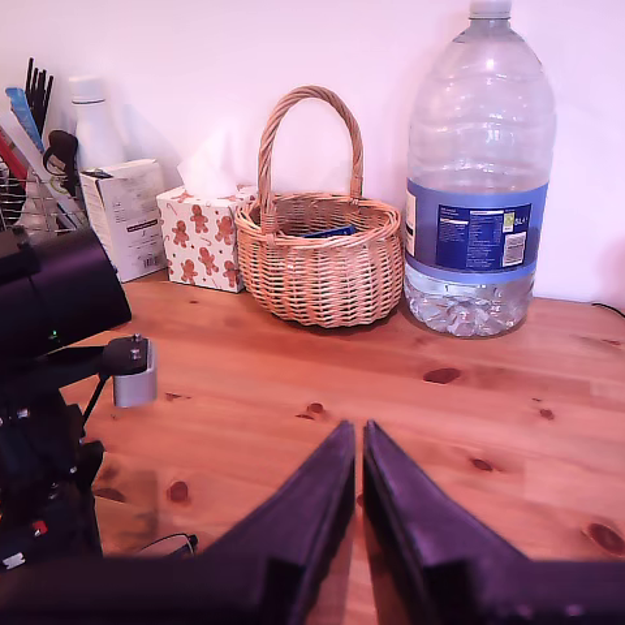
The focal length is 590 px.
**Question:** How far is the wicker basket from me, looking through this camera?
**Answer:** It's 64.4 cm away.

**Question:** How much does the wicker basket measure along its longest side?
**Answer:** Around 27.4 cm, longest side.

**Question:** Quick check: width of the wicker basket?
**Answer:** Close to 18.2 cm.

